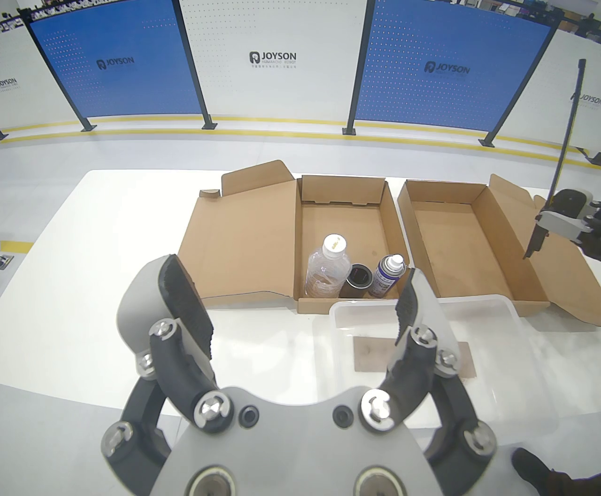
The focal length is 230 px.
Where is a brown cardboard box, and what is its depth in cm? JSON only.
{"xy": [249, 242], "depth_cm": 47.4}
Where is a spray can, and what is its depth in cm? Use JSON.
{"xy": [391, 267], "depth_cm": 37.0}
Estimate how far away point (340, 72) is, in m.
1.89
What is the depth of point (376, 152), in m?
2.10
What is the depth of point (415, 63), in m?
1.77
